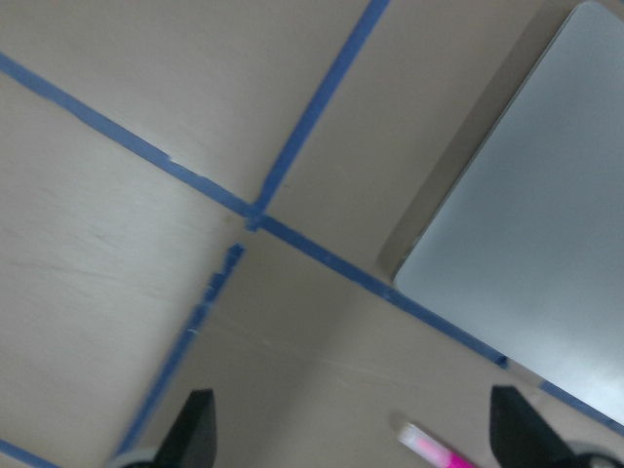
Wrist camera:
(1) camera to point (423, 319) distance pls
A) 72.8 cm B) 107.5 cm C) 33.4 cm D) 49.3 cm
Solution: C
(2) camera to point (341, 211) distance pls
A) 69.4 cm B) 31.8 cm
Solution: B
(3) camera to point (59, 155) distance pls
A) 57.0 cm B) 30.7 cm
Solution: B
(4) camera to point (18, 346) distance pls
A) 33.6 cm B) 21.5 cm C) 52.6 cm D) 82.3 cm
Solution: A
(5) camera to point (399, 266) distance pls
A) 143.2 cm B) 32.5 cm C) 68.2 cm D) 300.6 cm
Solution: B
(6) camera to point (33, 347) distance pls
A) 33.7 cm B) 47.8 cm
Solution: A
